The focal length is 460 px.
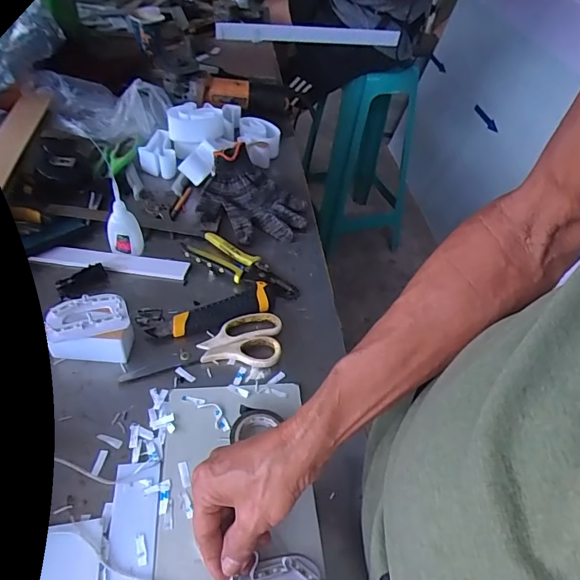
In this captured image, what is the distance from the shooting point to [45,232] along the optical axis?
2.046 feet

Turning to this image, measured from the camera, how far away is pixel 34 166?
71.8 centimetres

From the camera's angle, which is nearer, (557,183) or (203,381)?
(557,183)

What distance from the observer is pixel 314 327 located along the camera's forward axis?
0.571m

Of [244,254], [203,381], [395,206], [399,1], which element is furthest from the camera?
[395,206]

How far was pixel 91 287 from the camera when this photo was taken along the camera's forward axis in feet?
1.921

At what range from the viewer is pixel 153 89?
32.33 inches

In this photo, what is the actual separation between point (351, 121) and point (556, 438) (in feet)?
4.925

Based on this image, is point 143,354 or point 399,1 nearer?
point 143,354

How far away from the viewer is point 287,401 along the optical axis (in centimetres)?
48.4

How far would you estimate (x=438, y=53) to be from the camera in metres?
2.213

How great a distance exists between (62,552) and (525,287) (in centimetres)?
42.2

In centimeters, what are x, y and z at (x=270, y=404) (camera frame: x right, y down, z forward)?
(-2.1, 12.0, 47.5)

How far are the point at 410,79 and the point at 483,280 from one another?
54.83 inches

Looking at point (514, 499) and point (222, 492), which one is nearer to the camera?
point (514, 499)

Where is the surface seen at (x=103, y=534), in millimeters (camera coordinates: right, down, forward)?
(-158, 207, 386)

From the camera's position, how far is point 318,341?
55.7 centimetres

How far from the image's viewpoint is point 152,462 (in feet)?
1.419

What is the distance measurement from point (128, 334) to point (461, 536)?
15.12 inches

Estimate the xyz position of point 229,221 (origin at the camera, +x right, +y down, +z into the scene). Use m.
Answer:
(-0.093, -0.106, 0.706)

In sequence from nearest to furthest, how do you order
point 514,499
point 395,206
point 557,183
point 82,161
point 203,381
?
1. point 514,499
2. point 557,183
3. point 203,381
4. point 82,161
5. point 395,206

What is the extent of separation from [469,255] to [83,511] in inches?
15.27

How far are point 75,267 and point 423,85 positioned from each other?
2087 millimetres
